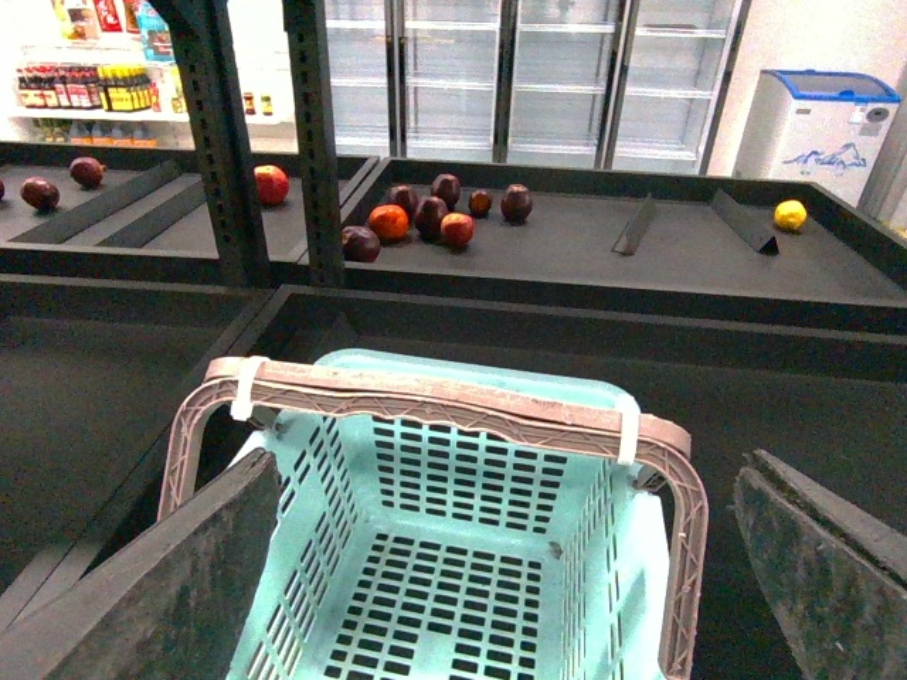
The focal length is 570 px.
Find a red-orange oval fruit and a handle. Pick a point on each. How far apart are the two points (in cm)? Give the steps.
Red-orange oval fruit: pixel (389, 220), depth ≈ 133.3 cm
Handle: pixel (530, 421), depth ≈ 28.8 cm
Offset in the image plane ≈ 38.6 cm
Depth offset = 133.3 − 28.8 = 104.5 cm
Total distance = √(offset in the image plane² + depth offset²) = √(38.6² + 104.5²) = 111.4 cm
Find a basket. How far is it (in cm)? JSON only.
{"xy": [448, 544], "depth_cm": 58.3}
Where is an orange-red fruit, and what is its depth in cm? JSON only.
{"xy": [458, 227], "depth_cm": 128.2}
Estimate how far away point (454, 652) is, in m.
0.49
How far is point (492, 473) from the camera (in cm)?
56.5
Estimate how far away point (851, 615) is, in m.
0.07
